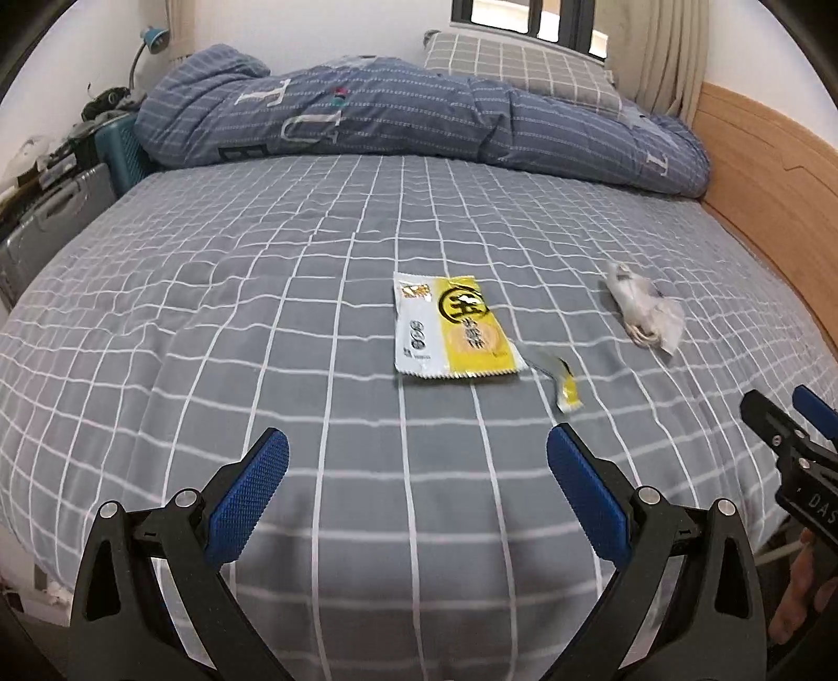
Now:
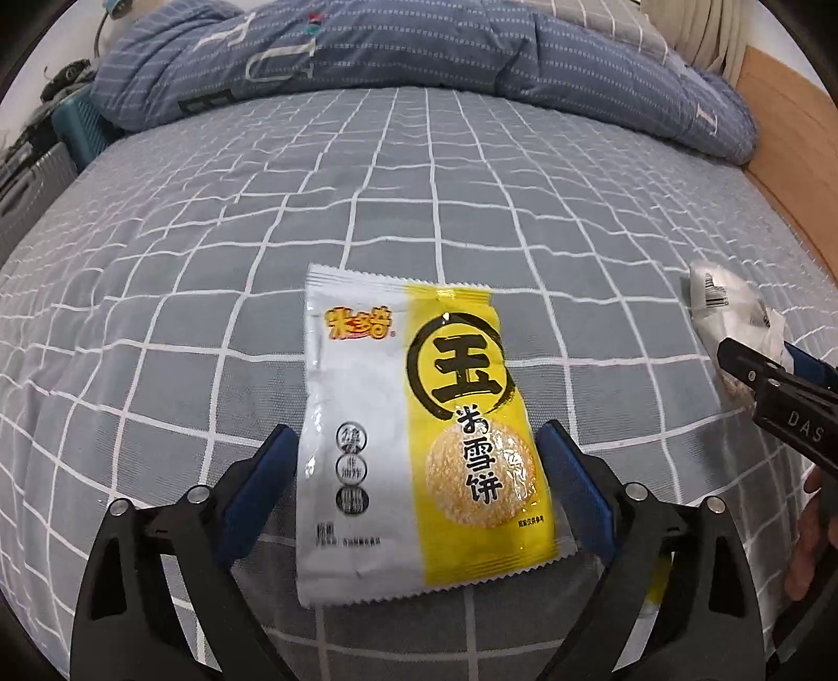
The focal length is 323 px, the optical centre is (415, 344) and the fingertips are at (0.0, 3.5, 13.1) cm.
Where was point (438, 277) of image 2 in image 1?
[446, 275]
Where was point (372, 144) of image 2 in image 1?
[395, 204]
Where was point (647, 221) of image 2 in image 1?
[577, 248]
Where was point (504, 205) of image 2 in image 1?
[480, 242]
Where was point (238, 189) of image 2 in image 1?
[314, 227]
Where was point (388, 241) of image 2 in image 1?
[418, 259]
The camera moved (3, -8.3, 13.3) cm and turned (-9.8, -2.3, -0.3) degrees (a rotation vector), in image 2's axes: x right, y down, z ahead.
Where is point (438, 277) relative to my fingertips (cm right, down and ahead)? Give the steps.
Same point in image 1: (446, 275)
Lens distortion: small
Corrected for the turn = (446, 275) rotated by (9.8, 2.3, 0.3) degrees = (462, 214)
Disparity in y = 214 - 277 = -63 px
Pixels from centre = 214 - 344 = -130 px
Depth = (focal length · move down - pixels from centre · move ahead) / disparity = (323 · (-8.3) - (-130) · 13.3) / (-63) = (-2680.9 - (-1729)) / (-63) = -951.9 / (-63) = 15.1 cm
Right of the camera = (x - centre x) · depth / focal length = (438 - 415) · 15.1 / 323 = 1.1 cm
Down from the camera = (y - centre y) · depth / focal length = (277 - 344) · 15.1 / 323 = -3.1 cm
From the fingertips = (right, down, depth) - fingertips = (1.1, -3.1, 15.1) - (0.0, 3.5, 13.1) = (1.1, -6.6, 2.0) cm
Would closing now pinch that exact spot? no
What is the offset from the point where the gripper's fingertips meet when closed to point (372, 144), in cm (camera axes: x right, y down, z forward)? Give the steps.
Same point in image 1: (395, 204)
Lens distortion: too large to triangulate
Estimated depth ≈ 26.5 cm
Right of the camera ≈ -4.1 cm
Down from the camera ≈ -19.2 cm
From the fingertips = (right, down, depth) - fingertips = (-4.1, -19.2, 26.5) - (0.0, 3.5, 13.1) = (-4.1, -22.7, 13.4) cm
Would closing now pinch that exact spot? no
